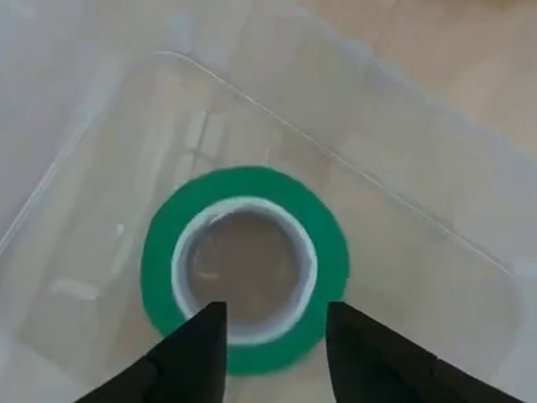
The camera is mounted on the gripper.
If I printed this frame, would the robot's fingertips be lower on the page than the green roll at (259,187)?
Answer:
Yes.
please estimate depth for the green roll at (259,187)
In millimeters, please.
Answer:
Looks like 139 mm.
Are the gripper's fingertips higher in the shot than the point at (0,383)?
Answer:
Yes.
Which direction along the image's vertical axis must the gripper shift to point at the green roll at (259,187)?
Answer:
Needs to go up.
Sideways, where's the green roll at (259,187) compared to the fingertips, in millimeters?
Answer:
Something like 2 mm to the left.
